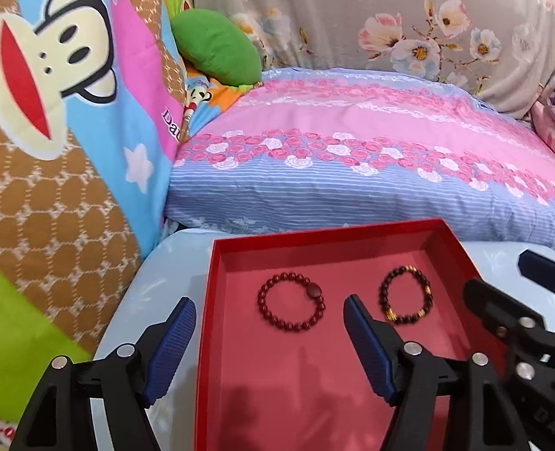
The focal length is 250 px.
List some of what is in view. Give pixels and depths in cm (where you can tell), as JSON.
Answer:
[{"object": "green cushion", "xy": [218, 47], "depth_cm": 57.0}, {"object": "dark red bead bracelet", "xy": [291, 302]}, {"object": "cartoon monkey blanket", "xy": [53, 86]}, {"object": "grey floral cloth", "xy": [411, 20]}, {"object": "red open box", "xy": [222, 293], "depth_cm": 22.8}]

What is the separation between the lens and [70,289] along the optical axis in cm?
17.0

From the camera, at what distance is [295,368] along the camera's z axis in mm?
180

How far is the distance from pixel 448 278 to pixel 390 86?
2.544ft

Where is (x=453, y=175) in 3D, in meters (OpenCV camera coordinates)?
(0.272, -0.078, 0.317)

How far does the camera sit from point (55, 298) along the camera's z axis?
154 millimetres

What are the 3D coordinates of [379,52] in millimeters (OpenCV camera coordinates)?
(405, -676, 762)

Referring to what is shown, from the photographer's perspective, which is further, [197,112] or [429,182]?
[197,112]

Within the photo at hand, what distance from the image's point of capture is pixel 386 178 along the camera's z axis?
31.2cm

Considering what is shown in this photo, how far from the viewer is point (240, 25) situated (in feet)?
2.290

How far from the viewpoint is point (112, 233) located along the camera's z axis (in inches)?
8.78

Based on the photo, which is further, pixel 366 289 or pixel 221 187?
pixel 221 187

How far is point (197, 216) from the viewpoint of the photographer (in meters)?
0.370

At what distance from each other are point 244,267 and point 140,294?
0.397 feet

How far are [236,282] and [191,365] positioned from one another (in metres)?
0.094

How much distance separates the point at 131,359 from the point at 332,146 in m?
0.380

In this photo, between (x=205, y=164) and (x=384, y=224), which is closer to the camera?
(x=384, y=224)

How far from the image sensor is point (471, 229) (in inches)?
11.45
